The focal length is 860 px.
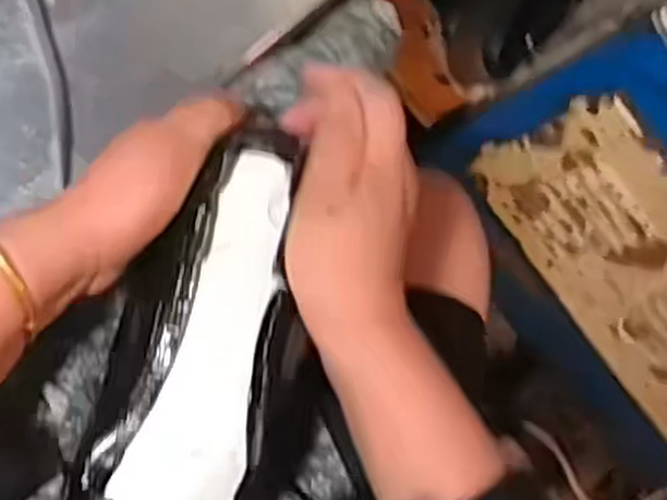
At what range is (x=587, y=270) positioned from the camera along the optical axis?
3.619ft

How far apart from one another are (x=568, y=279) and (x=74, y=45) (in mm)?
788

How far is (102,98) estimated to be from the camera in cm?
52.6

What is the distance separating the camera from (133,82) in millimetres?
536

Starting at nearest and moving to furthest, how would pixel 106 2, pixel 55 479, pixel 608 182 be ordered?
1. pixel 55 479
2. pixel 106 2
3. pixel 608 182

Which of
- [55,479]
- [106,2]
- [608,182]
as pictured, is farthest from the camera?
[608,182]

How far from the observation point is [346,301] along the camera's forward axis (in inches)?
15.80

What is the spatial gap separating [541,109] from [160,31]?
1.953ft

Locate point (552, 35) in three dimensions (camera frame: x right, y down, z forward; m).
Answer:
(0.236, -0.235, 1.059)

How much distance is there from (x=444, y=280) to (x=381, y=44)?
0.165 meters

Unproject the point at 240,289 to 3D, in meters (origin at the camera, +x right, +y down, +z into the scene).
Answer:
(-0.046, 0.020, 0.413)

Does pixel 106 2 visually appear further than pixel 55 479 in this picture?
Yes

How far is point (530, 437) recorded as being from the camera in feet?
4.486

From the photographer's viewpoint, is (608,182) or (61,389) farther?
(608,182)

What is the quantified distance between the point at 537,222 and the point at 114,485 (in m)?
0.818

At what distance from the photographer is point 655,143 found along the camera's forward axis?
897 millimetres

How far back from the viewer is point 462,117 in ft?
3.864

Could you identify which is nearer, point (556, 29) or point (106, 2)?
point (106, 2)

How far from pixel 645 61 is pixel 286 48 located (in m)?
0.424

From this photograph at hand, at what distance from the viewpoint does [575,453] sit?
1.394 m

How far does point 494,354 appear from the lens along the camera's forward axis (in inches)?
55.19

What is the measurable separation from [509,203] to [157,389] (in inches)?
31.55

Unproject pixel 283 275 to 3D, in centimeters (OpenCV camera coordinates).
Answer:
(-2.5, 1.3, 41.4)
